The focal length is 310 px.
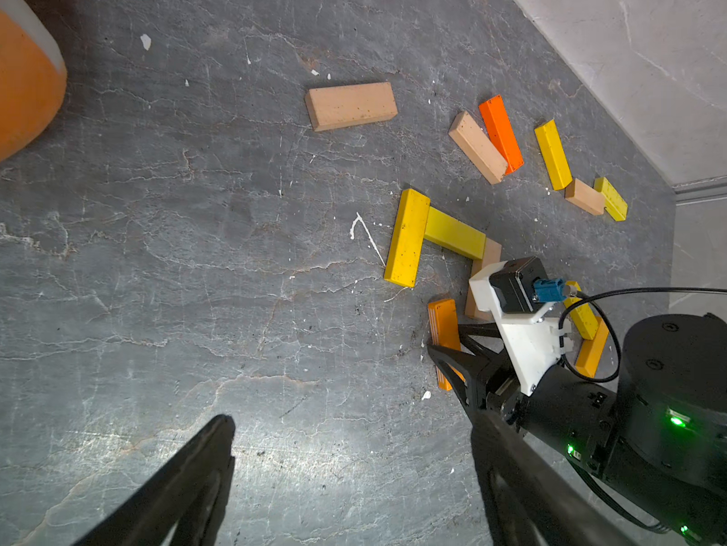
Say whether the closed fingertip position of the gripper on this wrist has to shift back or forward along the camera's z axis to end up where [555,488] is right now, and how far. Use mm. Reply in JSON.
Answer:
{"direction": "back", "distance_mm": 34}

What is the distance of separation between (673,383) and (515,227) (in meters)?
0.277

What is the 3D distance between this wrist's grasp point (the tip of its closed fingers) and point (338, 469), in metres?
0.218

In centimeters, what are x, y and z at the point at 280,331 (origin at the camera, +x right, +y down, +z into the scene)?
(-7.0, 4.5, 25.4)

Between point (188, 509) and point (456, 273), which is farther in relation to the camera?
point (456, 273)

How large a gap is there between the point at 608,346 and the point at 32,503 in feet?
2.305

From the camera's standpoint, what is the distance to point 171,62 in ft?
0.705

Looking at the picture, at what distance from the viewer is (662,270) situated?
0.651m

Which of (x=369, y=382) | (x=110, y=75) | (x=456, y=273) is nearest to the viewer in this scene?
(x=110, y=75)

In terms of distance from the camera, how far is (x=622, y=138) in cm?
57.7

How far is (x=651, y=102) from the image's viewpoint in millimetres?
553

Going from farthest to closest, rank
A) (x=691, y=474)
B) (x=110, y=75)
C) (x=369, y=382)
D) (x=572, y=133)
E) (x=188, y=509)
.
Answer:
(x=572, y=133) → (x=369, y=382) → (x=110, y=75) → (x=691, y=474) → (x=188, y=509)

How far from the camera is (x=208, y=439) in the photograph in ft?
0.266

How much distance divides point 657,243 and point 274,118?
78.4 centimetres

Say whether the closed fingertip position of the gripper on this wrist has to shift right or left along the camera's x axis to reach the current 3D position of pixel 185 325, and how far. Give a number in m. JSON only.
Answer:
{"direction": "left", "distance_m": 0.128}

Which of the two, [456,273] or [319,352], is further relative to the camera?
[456,273]

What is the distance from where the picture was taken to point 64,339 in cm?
18.7

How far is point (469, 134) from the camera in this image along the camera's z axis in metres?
0.349

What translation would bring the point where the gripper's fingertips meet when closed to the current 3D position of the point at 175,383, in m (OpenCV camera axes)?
(-0.132, 0.027, 0.120)

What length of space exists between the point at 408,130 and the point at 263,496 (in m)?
0.343

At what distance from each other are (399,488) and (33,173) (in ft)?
1.236

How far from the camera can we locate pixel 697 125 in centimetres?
57.3

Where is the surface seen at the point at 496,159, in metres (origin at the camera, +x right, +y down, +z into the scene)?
(0.161, -0.129, 0.371)

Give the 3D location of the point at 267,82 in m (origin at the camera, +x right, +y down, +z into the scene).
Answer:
(-0.082, -0.151, 0.250)

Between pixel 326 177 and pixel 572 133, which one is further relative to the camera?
pixel 572 133

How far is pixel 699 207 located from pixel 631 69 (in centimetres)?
40.9

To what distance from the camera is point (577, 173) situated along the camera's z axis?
0.494 metres
